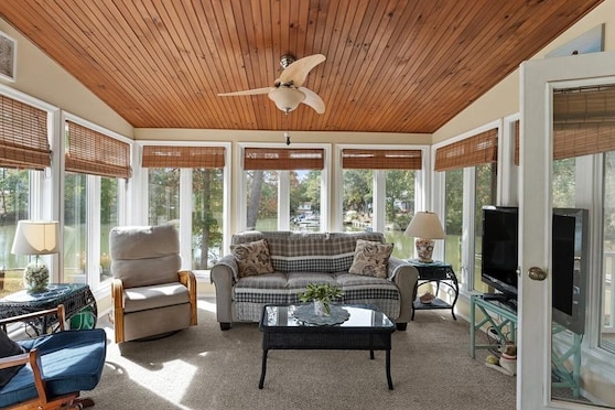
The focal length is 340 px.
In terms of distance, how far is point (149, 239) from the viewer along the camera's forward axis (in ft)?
11.9

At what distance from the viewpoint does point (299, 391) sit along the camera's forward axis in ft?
7.83

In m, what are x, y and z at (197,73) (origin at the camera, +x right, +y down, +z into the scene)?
(-1.06, -1.26, 3.29)

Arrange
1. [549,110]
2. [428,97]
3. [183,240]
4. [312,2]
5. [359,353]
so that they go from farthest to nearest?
1. [183,240]
2. [428,97]
3. [359,353]
4. [312,2]
5. [549,110]

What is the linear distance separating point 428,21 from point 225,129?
117 inches

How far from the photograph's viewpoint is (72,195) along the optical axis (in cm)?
344

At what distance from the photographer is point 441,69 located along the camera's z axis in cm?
327

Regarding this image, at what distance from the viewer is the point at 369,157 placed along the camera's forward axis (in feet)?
16.1

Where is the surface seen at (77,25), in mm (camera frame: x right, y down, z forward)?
(-1724, -1340, 2538)

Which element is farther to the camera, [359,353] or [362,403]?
[359,353]

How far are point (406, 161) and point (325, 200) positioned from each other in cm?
126

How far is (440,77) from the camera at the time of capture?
342cm

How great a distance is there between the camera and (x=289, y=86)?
101 inches

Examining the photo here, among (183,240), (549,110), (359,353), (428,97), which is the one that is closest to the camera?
(549,110)

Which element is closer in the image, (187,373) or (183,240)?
(187,373)

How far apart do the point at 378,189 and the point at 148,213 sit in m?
3.29

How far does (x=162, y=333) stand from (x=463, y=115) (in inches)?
160

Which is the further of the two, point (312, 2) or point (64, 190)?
point (64, 190)

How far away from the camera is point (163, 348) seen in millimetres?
3033

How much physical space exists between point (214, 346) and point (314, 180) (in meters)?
2.65

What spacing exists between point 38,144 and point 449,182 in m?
4.56

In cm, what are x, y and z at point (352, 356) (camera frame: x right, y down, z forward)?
(38, 131, 295)

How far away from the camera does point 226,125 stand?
4604 mm
